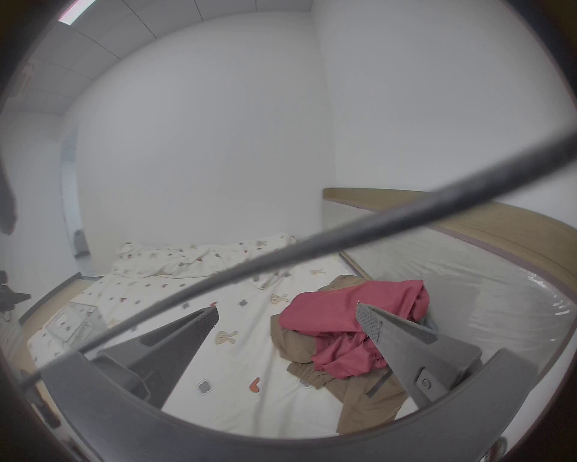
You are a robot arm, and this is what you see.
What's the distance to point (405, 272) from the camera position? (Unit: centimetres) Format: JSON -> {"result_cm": 42}
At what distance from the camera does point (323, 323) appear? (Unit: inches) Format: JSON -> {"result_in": 13}
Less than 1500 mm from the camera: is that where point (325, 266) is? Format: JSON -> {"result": true}
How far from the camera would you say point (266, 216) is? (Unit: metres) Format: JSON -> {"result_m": 1.29}
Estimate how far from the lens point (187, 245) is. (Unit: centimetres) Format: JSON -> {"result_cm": 122}
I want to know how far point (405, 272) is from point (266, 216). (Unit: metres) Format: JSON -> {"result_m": 1.06}
